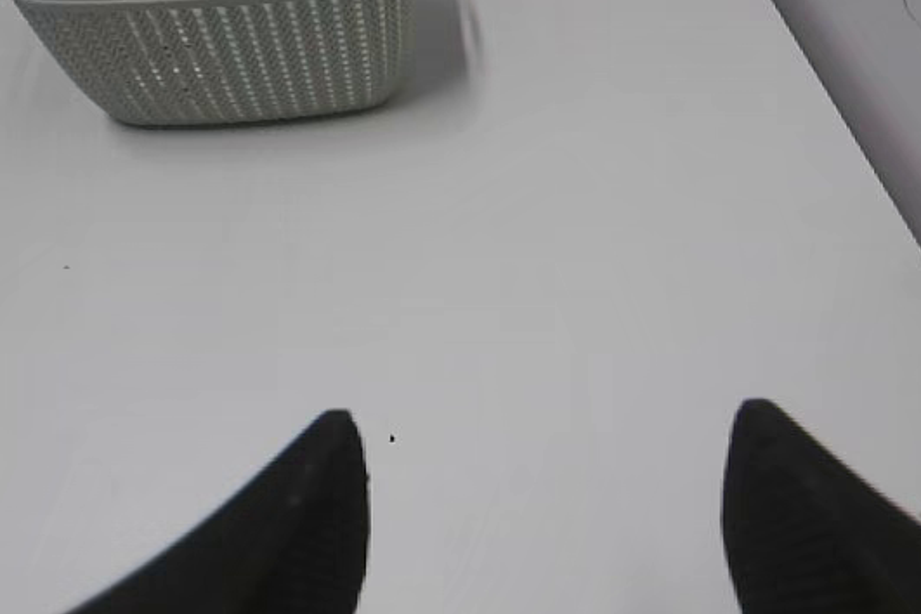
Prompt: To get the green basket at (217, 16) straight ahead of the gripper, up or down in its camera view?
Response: Nudge it up.

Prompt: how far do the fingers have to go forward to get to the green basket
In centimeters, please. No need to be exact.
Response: 35 cm forward.

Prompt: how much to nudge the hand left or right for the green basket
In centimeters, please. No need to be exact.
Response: For the green basket: 16 cm left.

